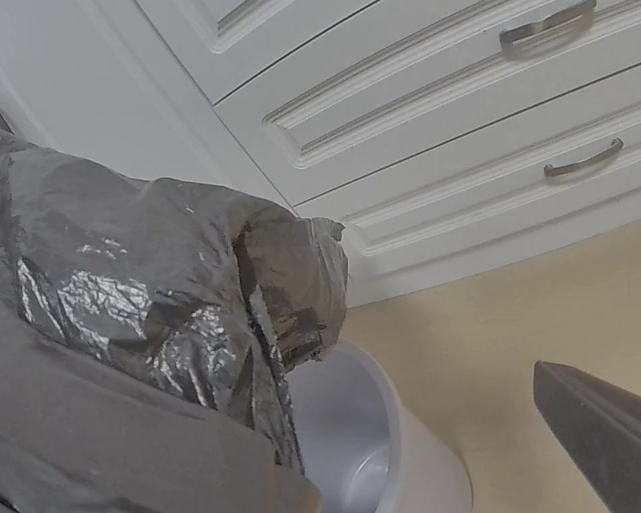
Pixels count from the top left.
> What is the depth value of pixel (275, 109) in centimetres? Roughly is fine.
40 cm
> what is distance between pixel (547, 304) and pixel (386, 5)
Measure in centimetres. Roughly is fine.
44 cm
> Distance from pixel (513, 35) to pixel (336, 366) in centimetres? Roughly is fine.
38 cm
> What is the direct line distance between pixel (275, 109) and pixel (77, 35) in centimetres? Roughly is fine.
31 cm
> Camera-wise, pixel (336, 366) or pixel (547, 304), which is closer?
Pixel (336, 366)
> Along the viewing direction, how far away is pixel (460, 348) in centimetres? Roughly is fine.
49 cm
